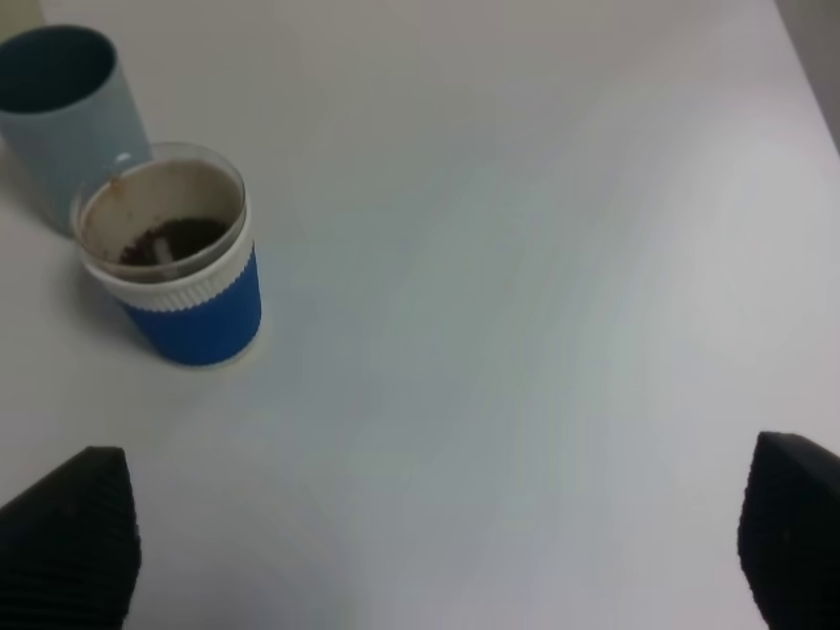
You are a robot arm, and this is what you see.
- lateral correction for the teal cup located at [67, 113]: left
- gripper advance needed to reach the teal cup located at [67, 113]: 29 cm
